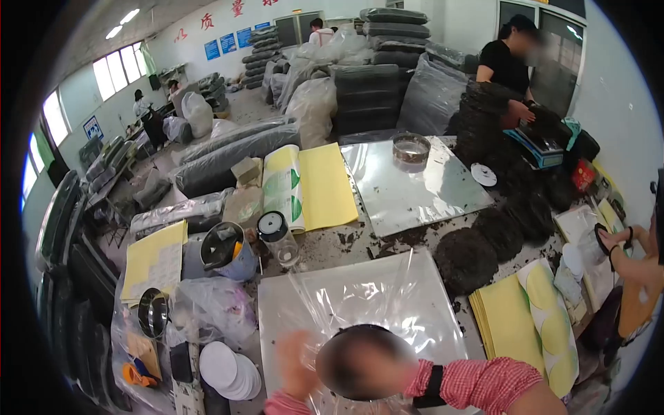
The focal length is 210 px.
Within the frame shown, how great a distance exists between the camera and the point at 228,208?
26.22 inches

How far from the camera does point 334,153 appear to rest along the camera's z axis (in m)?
0.926

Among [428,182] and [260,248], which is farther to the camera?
[428,182]

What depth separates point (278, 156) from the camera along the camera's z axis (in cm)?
93.3

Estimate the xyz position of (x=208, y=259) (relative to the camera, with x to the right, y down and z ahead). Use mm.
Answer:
(-383, 117, 486)

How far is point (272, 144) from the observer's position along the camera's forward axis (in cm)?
95.7

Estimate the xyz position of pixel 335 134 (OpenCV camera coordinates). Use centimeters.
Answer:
(-12.5, -81.6, 201.7)

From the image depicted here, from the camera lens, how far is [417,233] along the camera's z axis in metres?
0.662

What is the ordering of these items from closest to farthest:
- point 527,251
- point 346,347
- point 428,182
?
point 346,347
point 527,251
point 428,182

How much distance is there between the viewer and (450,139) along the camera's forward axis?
3.327 feet

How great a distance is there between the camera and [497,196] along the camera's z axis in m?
0.734

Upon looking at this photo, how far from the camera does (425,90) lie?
175.1 centimetres

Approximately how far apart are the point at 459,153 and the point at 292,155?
0.792 metres

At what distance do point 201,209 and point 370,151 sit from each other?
0.775 meters

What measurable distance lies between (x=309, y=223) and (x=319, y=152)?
394 millimetres

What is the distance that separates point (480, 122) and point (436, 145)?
0.858 feet

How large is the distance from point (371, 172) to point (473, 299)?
0.601 m

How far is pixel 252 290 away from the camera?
56.7cm

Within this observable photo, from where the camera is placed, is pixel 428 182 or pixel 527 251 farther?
pixel 428 182

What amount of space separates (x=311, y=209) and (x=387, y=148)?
499mm

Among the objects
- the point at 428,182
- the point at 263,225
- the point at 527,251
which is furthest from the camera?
the point at 428,182

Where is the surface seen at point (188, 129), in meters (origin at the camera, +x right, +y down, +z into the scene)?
(-2.701, -1.469, 2.632)

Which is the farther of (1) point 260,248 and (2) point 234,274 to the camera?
(1) point 260,248
